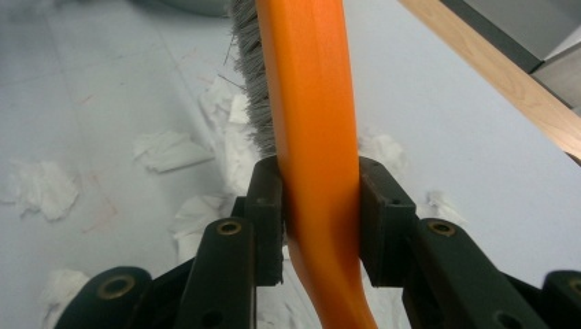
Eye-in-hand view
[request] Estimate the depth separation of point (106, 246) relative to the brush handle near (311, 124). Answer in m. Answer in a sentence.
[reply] Depth difference is 0.113m.
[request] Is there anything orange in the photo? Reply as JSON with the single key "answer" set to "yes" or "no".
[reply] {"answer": "yes"}
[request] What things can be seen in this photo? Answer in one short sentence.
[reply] An orange brush with grey bristles, black gripper jaws and crumpled white tissues on a pale table are in view.
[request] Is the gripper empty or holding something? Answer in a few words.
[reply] Holding something
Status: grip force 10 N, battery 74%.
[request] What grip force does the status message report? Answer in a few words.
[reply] 10 N
